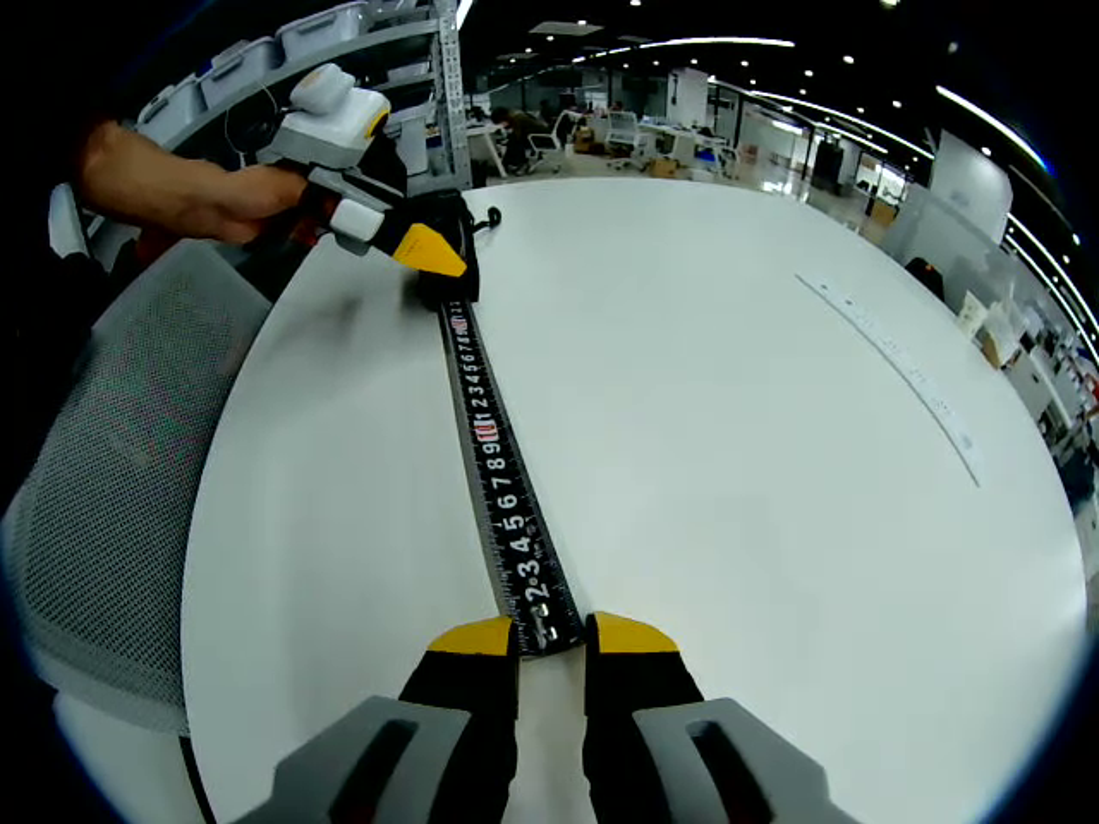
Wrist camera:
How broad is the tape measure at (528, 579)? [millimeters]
24 mm
